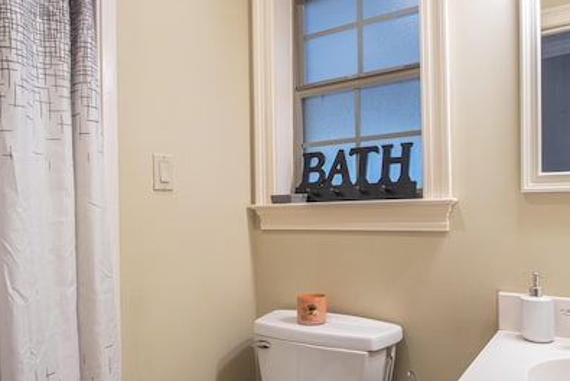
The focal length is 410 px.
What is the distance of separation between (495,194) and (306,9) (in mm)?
1119

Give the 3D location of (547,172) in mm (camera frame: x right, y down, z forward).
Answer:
(711, -49, 1033)

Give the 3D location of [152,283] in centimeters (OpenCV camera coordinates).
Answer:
(-39, 28, 129)

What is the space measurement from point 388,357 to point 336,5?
4.40 ft

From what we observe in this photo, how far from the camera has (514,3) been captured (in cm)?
112

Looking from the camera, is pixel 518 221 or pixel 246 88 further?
pixel 246 88

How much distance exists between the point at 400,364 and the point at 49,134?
45.9 inches

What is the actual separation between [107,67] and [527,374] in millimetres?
1295

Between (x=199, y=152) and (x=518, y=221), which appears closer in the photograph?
(x=518, y=221)

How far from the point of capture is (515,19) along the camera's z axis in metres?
1.11

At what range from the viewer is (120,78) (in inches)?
49.8

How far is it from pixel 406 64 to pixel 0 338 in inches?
54.0

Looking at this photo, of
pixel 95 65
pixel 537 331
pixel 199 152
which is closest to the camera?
pixel 537 331

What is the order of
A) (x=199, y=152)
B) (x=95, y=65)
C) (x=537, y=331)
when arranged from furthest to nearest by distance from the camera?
(x=199, y=152), (x=95, y=65), (x=537, y=331)

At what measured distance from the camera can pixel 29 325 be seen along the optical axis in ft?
3.09

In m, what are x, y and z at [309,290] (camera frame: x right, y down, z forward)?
(0.10, 0.37, 1.49)

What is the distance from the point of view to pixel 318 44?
1.73m

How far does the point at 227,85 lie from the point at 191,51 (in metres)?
0.17

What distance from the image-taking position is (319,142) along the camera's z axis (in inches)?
66.6

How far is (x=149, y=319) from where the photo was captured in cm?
128

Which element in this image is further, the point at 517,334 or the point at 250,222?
the point at 250,222

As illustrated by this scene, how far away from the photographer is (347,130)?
1617 millimetres

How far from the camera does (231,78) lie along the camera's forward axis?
1.59 metres
